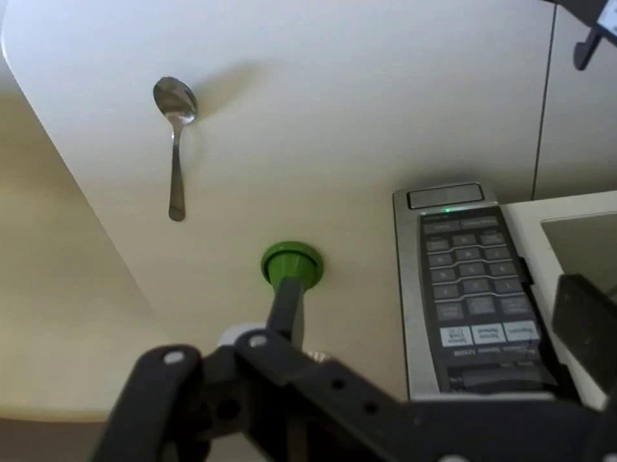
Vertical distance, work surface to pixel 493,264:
13 centimetres.
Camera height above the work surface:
39 centimetres.
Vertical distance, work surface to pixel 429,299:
16 centimetres.
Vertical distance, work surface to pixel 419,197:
4 centimetres.
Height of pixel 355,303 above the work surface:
0 centimetres.
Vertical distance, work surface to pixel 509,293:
16 centimetres.
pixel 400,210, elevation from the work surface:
6 centimetres.
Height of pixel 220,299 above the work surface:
0 centimetres.
